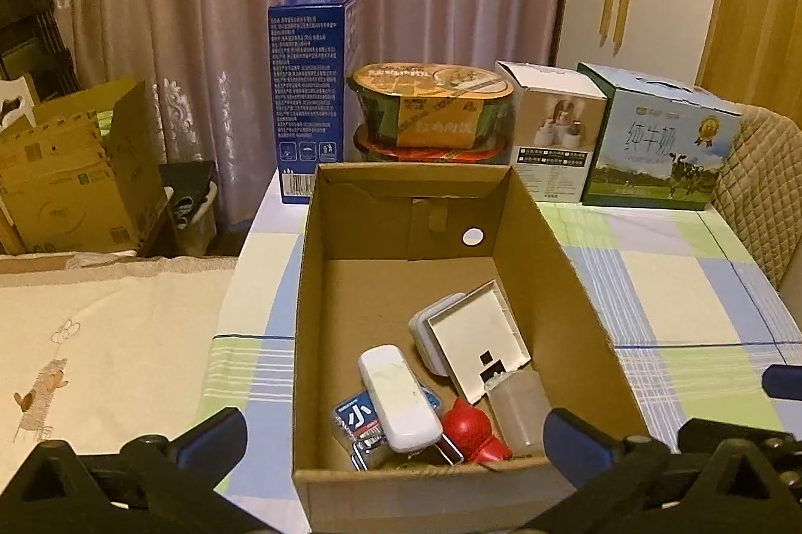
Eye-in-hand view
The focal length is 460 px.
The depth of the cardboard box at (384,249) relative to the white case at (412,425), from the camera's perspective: farther.
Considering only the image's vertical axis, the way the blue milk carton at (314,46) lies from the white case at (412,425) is up.
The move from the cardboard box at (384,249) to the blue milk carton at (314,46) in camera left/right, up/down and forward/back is 0.08 m left, 0.23 m up and 0.07 m back.
